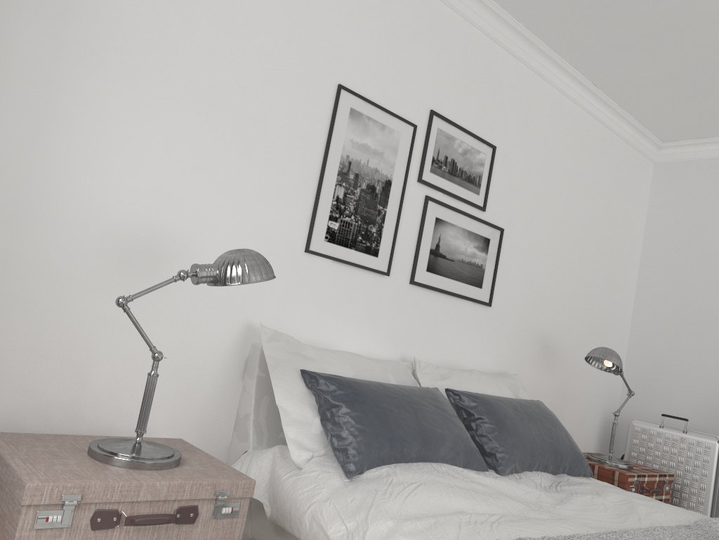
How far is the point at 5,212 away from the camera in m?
2.04

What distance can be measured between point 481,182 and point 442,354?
1.03 m

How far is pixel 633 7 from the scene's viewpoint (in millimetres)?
3330

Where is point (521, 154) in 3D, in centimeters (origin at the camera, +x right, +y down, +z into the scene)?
(102, -73, 393)

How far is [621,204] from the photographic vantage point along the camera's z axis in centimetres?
483

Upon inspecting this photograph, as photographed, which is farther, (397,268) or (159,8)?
(397,268)

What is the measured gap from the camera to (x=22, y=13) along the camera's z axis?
6.73 ft

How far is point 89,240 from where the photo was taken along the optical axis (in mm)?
2222

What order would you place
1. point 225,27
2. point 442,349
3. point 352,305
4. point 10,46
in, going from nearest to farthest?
1. point 10,46
2. point 225,27
3. point 352,305
4. point 442,349

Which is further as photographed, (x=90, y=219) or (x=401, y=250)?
(x=401, y=250)

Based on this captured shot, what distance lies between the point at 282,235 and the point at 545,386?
237 centimetres

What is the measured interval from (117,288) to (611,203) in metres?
3.75

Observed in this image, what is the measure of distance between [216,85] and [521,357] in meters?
2.58

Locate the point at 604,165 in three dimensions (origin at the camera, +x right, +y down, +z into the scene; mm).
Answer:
(1823, -774, 4625)

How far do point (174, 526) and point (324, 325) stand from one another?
1.34m

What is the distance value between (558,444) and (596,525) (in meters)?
0.74

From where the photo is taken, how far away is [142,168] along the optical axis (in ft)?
7.67

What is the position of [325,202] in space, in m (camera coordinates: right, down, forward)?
(-0.16, -0.32, 2.90)

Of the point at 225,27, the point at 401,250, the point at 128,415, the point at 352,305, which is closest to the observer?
the point at 128,415

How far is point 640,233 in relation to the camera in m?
5.06

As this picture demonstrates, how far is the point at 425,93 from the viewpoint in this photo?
333cm

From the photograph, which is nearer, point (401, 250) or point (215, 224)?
point (215, 224)

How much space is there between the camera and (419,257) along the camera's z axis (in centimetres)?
334
